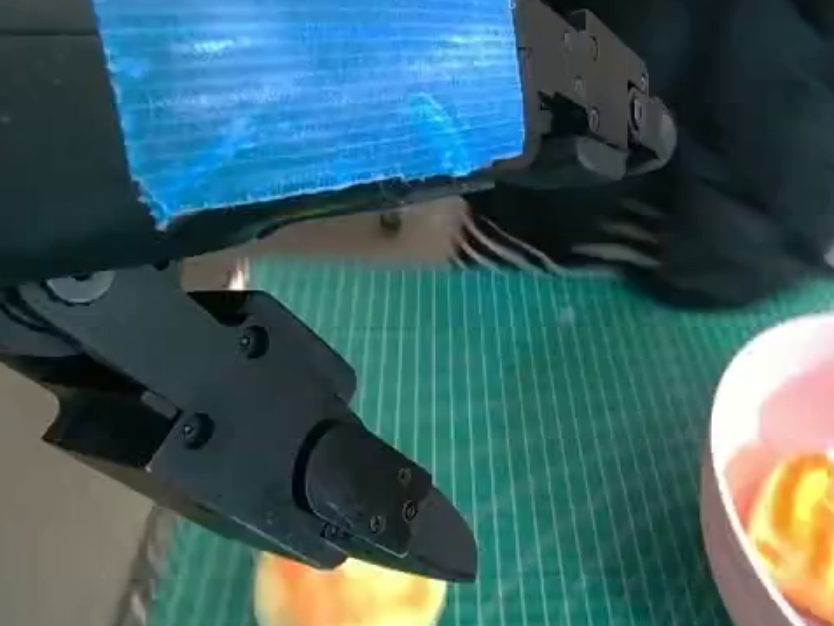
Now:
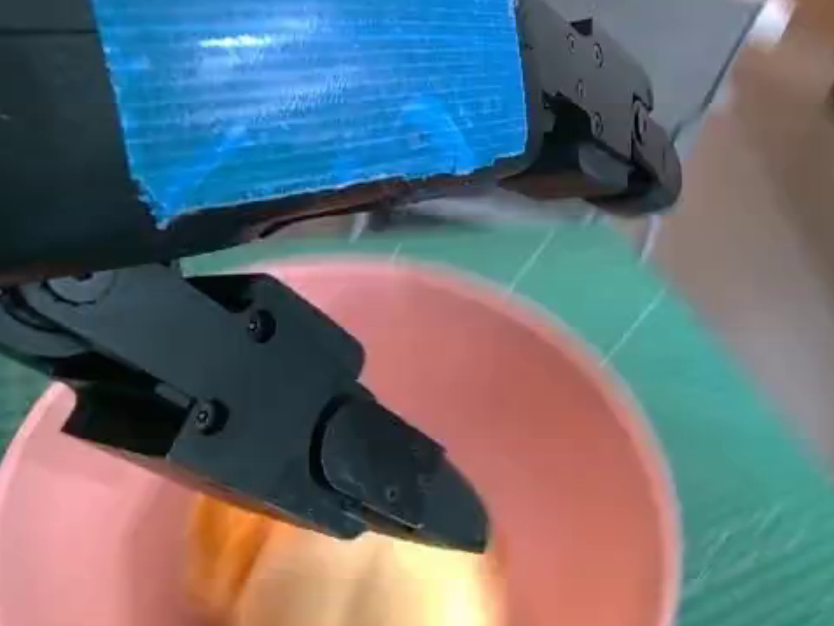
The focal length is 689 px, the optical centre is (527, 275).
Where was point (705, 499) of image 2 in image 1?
out of view
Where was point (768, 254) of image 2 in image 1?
out of view
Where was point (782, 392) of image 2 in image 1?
out of view
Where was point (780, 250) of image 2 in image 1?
out of view
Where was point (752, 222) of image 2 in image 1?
out of view
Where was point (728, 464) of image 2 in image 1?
out of view
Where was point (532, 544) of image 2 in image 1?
out of view
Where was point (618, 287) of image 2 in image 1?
out of view
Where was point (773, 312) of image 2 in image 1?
out of view
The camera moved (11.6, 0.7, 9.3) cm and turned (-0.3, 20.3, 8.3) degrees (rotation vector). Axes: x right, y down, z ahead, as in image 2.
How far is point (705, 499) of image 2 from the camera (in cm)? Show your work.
Same point in image 1: out of view, so can't triangulate
Estimated depth ≈ 34.9 cm
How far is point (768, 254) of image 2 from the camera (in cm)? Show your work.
Same point in image 1: out of view, so can't triangulate
Estimated depth ≈ 171.3 cm
